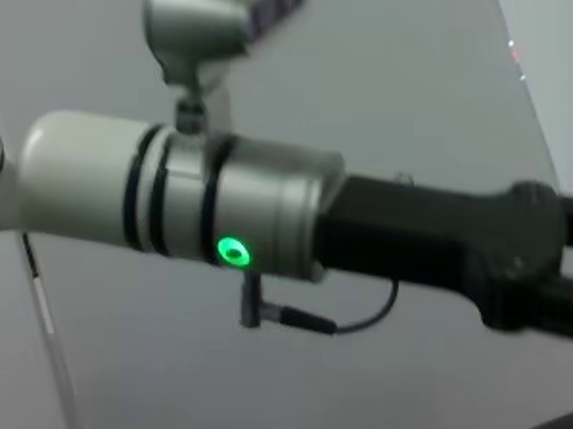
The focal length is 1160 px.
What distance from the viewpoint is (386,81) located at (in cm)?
86.6

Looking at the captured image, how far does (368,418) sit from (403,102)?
23.5cm

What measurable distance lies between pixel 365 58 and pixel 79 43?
21.0 cm

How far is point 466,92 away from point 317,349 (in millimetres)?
232

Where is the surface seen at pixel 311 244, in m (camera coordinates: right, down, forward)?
(0.010, 0.013, 0.489)

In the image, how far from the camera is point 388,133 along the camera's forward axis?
0.857 m

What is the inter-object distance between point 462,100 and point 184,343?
281 millimetres

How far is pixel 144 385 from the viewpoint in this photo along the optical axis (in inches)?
30.47

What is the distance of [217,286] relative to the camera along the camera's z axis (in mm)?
801

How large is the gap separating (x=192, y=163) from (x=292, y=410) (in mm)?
329

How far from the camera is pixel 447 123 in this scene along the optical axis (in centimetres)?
86.9

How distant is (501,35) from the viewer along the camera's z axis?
0.896 meters

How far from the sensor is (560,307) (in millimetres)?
460

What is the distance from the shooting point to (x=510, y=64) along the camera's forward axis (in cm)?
89.2

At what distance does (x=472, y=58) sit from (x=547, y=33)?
0.061 meters

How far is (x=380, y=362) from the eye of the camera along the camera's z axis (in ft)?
2.654

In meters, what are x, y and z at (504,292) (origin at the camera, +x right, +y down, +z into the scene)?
(0.087, 0.031, 0.459)

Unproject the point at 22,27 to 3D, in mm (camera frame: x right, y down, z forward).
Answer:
(-185, -131, 819)
